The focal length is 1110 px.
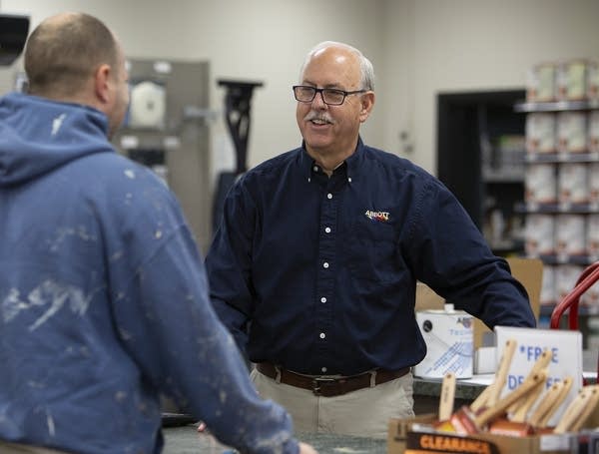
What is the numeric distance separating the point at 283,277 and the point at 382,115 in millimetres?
8058

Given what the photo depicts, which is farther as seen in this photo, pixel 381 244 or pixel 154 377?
pixel 381 244

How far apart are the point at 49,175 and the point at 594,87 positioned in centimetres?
804

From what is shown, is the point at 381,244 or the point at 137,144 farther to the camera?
the point at 137,144

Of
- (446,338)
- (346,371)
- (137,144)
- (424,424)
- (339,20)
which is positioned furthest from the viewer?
(339,20)

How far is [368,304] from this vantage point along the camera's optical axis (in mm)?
2951

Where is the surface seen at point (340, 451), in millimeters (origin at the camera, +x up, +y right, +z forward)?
(-444, 82, 2191)

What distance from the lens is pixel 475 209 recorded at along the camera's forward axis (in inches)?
427

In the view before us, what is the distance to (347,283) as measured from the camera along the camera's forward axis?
2.96 m

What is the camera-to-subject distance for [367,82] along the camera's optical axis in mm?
3148

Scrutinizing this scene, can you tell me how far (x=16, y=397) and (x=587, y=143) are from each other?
26.8 ft

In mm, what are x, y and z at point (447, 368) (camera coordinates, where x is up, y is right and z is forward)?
(-449, 469, 3512)

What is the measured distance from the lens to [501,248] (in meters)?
11.1

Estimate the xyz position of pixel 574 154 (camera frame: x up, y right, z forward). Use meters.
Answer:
(0.61, 2.29, 9.22)

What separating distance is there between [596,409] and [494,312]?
79cm

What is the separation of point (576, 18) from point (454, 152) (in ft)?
5.75

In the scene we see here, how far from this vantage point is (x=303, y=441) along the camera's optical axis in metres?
2.33

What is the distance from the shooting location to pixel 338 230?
9.87 feet

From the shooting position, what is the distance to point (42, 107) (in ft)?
5.55

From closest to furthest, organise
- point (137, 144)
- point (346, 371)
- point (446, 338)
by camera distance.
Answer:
point (346, 371) < point (446, 338) < point (137, 144)

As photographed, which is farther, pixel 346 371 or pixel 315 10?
pixel 315 10

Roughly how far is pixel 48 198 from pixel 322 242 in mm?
1428

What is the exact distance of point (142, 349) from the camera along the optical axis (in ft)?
5.41
